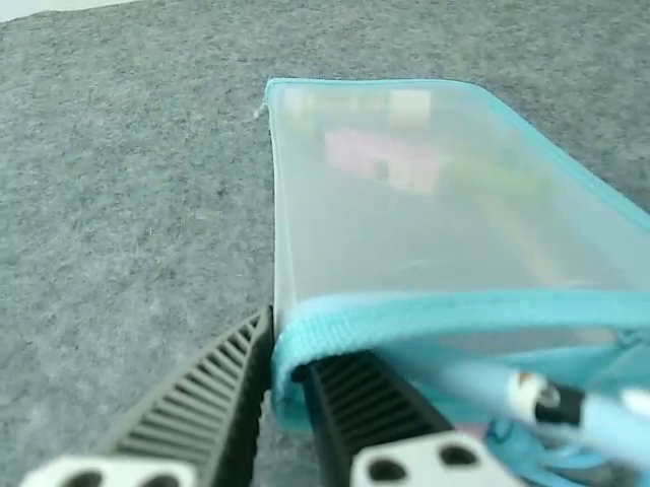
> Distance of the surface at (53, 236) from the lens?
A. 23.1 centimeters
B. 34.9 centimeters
A.
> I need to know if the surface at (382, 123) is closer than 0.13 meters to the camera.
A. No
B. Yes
A.
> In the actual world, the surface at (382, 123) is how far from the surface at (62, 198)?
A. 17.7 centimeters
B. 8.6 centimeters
A.
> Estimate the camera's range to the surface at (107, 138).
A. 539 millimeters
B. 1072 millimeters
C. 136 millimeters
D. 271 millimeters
D.
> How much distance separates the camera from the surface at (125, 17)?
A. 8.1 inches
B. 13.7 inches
B.
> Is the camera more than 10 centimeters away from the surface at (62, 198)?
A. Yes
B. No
A.
